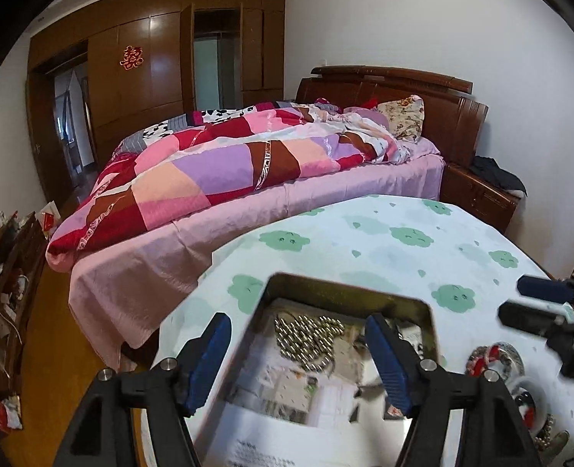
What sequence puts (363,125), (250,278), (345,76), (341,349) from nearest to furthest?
1. (341,349)
2. (250,278)
3. (363,125)
4. (345,76)

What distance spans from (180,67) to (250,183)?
2.690 meters

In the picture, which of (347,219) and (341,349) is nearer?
(341,349)

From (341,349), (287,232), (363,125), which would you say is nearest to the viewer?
(341,349)

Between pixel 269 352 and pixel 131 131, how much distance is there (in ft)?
10.394

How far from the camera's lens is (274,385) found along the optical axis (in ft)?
0.516

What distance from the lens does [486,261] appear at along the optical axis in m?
0.269

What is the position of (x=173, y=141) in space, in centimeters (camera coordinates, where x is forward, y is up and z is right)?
(84.6, 38.6, -46.7)

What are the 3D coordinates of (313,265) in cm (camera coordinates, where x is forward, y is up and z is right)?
(27.7, -3.8, 3.2)

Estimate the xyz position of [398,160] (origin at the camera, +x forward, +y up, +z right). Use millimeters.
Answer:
(1088, 389, 568)

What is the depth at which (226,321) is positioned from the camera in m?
0.107

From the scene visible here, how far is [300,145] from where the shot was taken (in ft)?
2.997

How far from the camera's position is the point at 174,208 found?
63.7 cm

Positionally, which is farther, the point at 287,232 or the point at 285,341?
the point at 287,232

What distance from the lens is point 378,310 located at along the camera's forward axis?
0.652 ft

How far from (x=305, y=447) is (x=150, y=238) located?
2.079 feet

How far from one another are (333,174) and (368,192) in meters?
0.171

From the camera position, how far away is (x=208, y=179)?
2.264 feet

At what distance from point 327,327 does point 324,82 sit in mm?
2598

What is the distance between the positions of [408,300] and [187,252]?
60.4 centimetres

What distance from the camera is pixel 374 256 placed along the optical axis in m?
0.290

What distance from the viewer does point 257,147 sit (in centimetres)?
81.4

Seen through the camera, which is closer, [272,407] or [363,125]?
[272,407]
